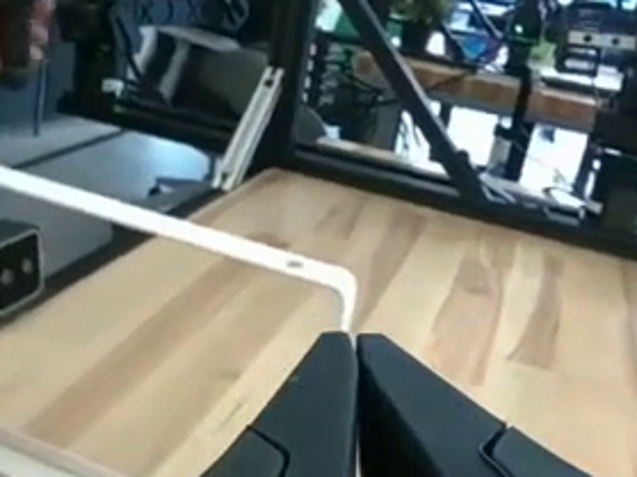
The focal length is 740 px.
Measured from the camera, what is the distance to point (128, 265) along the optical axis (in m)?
0.538

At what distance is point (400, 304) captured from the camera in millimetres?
554

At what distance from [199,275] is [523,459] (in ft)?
1.606

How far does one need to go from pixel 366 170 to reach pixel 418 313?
0.978 ft

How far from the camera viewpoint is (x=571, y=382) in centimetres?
49.0

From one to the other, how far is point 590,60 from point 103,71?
1.864 ft

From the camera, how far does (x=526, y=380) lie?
0.483 meters

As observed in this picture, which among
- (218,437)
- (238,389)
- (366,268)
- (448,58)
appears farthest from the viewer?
(448,58)

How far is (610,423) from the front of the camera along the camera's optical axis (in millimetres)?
450

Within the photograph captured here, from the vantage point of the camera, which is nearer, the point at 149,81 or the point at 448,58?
the point at 149,81

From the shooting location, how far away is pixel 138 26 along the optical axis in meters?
0.891

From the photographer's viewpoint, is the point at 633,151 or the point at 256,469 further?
the point at 633,151

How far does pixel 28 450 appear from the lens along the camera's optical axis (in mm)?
335

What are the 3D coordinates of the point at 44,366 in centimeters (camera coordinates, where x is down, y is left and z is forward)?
(7.0, 15.1, 40.4)

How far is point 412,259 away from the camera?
646mm

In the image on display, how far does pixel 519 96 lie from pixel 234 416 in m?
1.488

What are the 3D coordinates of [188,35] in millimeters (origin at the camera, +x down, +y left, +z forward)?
(-240, 155, 879)

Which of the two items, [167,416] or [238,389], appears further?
[238,389]

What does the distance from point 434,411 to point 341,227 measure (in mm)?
611

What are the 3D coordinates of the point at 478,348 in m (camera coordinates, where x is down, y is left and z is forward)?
(0.075, -0.109, 0.513)

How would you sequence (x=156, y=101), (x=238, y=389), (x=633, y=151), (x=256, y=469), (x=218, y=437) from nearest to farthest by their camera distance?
(x=256, y=469)
(x=218, y=437)
(x=238, y=389)
(x=633, y=151)
(x=156, y=101)

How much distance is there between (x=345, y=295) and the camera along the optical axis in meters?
0.245

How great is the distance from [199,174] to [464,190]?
0.967 feet
